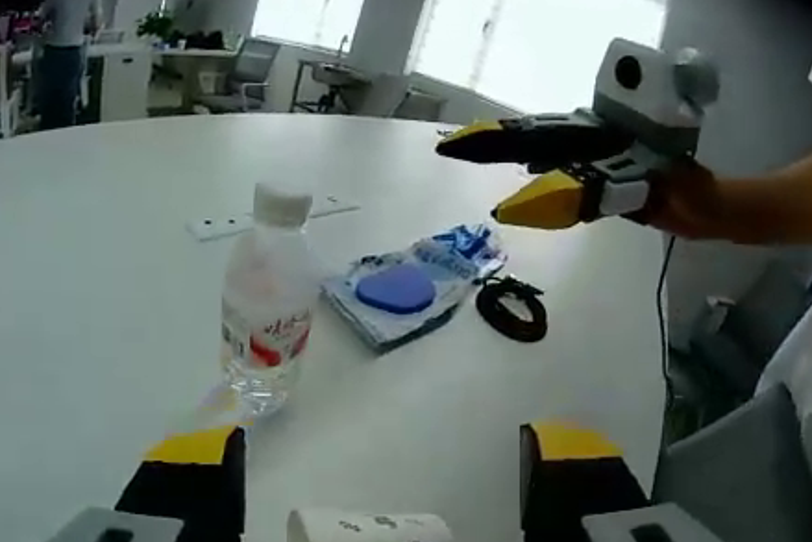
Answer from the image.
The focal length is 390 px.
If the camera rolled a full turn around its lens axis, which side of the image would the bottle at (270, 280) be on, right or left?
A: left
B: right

A

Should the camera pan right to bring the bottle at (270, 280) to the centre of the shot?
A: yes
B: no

B

